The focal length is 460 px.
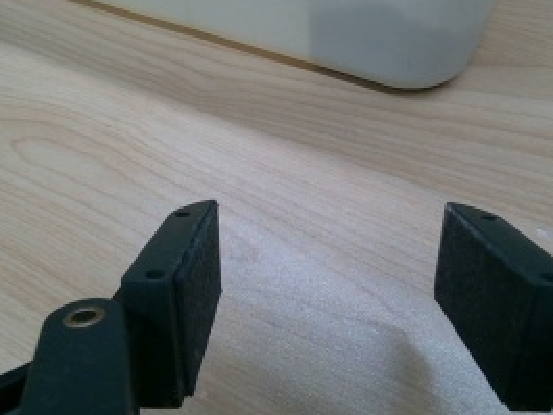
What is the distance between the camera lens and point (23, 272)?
0.135 meters

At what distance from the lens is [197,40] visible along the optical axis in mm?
203

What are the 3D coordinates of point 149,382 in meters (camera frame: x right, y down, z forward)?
(-0.020, 0.028, 0.072)

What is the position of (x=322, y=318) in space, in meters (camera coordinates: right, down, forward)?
(0.012, 0.030, 0.121)

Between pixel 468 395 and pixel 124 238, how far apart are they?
0.105m

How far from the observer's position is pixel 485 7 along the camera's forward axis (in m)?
0.150

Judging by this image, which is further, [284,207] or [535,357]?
[284,207]

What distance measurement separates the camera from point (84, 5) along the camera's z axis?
0.226 meters

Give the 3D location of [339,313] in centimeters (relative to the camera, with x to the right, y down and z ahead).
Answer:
(1.7, 2.9, 12.2)

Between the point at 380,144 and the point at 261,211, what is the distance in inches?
1.96

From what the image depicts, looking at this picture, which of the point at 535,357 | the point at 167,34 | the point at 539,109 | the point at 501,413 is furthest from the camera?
the point at 167,34

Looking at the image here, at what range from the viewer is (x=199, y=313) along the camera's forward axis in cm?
8.1

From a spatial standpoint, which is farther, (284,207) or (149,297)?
(284,207)

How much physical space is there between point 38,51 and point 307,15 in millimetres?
122

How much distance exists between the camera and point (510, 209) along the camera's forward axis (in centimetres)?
14.0

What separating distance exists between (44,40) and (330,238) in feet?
0.540

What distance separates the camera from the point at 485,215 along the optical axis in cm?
9.0

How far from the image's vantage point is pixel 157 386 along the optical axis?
72mm

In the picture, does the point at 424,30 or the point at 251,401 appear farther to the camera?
the point at 424,30

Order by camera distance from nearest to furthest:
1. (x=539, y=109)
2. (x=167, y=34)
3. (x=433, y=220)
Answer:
1. (x=433, y=220)
2. (x=539, y=109)
3. (x=167, y=34)

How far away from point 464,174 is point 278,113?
7.0cm

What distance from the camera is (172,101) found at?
0.179m

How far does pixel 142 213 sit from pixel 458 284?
0.322 feet
